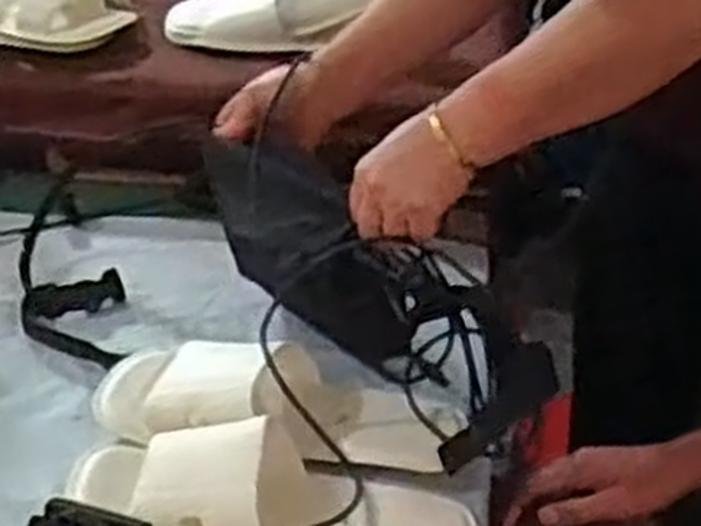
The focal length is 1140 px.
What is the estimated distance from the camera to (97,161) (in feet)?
3.863

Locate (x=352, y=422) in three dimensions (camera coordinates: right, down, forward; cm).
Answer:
(0.3, 12.1, 86.2)

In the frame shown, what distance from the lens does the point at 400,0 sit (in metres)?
1.001

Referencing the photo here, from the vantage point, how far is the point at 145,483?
2.552 feet

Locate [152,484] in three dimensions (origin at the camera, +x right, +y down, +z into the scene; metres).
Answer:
(-0.131, 0.150, 0.775)

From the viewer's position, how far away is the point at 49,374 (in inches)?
36.64

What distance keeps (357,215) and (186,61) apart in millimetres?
457

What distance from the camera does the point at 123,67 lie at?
4.118 feet

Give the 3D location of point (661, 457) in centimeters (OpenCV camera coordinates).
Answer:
(24.5, 15.2, 87.0)

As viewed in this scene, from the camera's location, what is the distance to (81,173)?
3.862 feet

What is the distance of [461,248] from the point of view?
1.112 meters

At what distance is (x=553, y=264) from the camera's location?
1189 mm

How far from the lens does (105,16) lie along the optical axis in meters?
1.235
